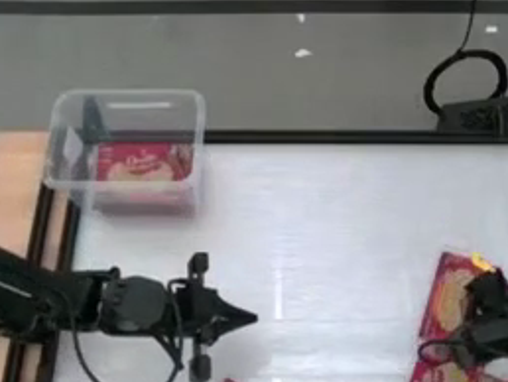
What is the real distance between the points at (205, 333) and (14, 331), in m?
0.288
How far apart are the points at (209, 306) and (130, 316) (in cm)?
10.7
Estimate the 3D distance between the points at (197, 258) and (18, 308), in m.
0.264
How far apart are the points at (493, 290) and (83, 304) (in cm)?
56.5
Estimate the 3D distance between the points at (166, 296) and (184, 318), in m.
0.052
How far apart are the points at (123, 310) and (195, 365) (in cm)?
14.0
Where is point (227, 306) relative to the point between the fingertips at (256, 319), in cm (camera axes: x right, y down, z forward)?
-4.0, -2.3, -2.4
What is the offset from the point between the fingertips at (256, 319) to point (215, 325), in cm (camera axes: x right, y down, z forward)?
-5.4, 0.1, -5.0
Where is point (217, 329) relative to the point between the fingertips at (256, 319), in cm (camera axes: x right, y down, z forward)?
-5.0, 0.5, -5.7
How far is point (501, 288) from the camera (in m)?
0.902
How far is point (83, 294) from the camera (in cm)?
81.8
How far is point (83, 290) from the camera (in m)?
0.819
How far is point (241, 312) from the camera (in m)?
0.907
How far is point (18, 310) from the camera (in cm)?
89.2
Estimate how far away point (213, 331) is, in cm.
87.1
